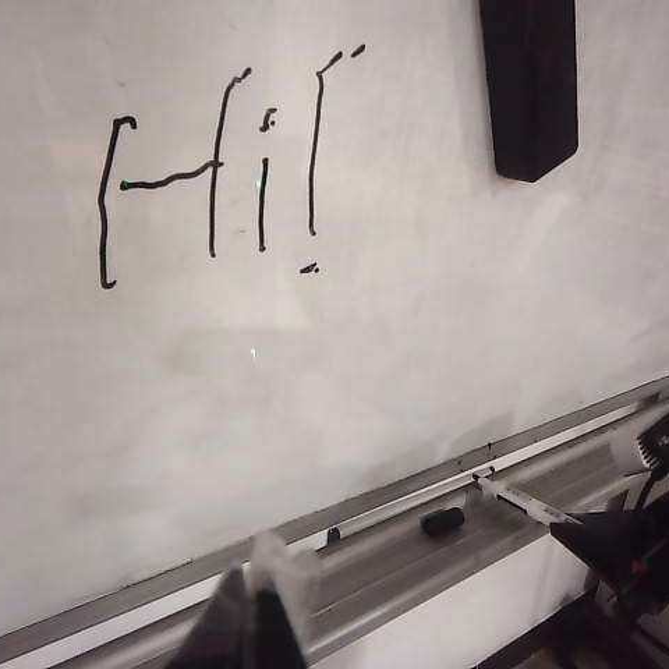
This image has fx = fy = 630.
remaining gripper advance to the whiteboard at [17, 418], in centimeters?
I'd say 17.0 cm.
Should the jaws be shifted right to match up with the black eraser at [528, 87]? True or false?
true
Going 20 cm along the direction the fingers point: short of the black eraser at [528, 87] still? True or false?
true
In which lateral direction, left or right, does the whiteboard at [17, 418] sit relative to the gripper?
Left, no doubt.
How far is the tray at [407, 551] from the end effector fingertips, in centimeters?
About 41.3 cm from the tray at [407, 551].
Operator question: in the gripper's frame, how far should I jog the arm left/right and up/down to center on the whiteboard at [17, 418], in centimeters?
You'd move 12.5 cm to the left and 9.5 cm down.
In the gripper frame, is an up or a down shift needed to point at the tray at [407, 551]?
In the gripper frame, pointing straight at the tray at [407, 551] requires the gripper to move down.
